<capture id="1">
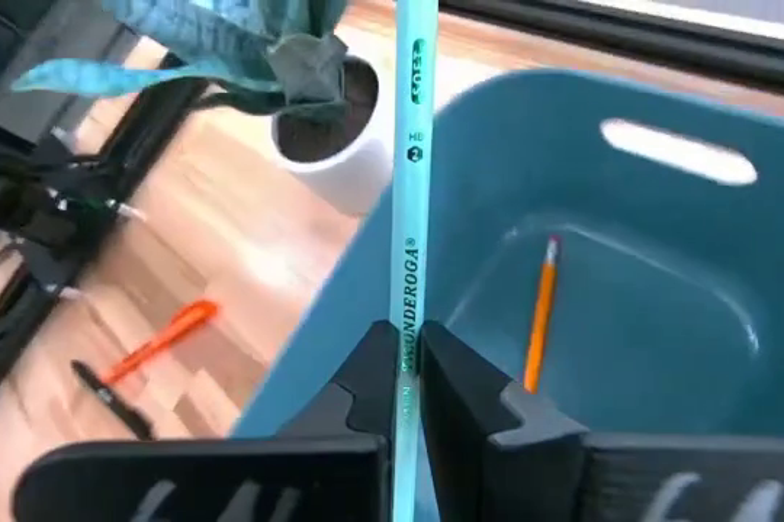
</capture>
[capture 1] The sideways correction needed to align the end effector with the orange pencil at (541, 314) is 95 millimetres to the right.
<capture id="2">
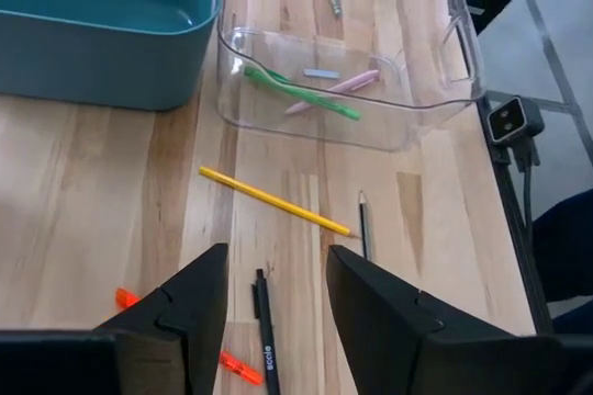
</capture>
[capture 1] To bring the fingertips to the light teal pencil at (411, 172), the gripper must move 2 millimetres to the left, 39 millimetres up and 1 millimetre back.
